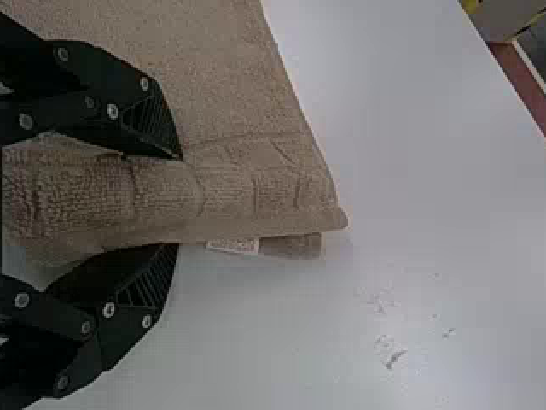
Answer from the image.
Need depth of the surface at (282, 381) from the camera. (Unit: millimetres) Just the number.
194
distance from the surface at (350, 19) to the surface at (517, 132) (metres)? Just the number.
0.22
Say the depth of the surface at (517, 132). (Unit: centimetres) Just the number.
37
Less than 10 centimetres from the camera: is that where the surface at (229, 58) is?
no
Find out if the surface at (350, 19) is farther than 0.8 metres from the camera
no
